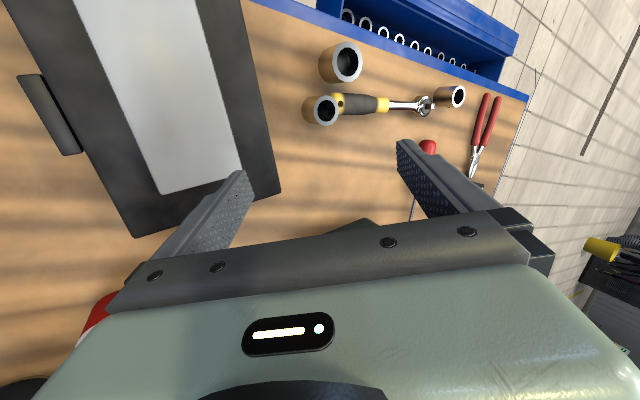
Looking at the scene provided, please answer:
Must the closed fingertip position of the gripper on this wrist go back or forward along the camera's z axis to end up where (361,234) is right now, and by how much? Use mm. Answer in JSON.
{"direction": "back", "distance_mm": 111}

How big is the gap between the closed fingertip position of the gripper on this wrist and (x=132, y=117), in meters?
0.163

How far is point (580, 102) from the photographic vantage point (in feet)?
8.778

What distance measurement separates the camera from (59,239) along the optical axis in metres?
0.260

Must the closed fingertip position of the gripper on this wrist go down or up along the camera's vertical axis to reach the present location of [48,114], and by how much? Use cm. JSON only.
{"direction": "up", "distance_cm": 4.3}

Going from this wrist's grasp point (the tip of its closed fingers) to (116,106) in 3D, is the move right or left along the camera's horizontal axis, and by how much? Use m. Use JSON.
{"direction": "left", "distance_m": 0.170}

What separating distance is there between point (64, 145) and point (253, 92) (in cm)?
16.1

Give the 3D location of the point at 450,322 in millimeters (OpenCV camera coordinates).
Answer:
(24, 23, 45)

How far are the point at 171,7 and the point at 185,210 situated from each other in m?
0.175

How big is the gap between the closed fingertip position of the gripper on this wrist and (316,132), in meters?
0.187

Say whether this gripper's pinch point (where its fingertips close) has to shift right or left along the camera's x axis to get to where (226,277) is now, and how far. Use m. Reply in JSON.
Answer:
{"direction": "left", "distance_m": 0.027}

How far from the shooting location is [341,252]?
0.069m

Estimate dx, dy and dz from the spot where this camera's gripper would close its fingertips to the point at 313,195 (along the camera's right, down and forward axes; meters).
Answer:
(-0.011, 0.015, 0.204)

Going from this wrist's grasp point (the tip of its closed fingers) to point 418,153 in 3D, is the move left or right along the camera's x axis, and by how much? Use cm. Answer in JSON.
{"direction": "right", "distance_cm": 5.6}

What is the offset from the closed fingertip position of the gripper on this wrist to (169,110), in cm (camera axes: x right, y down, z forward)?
(-13.1, -5.5, 2.9)

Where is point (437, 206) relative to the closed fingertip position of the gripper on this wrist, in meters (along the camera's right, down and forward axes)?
(0.053, 0.025, -0.072)

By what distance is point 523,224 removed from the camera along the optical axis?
3.03 inches

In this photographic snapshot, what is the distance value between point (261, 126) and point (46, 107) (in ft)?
0.539

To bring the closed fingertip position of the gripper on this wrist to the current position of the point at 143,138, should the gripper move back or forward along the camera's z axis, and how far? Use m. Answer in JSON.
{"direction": "forward", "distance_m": 0.027}

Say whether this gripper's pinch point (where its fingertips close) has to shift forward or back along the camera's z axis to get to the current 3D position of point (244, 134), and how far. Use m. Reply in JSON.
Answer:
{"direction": "forward", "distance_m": 0.075}
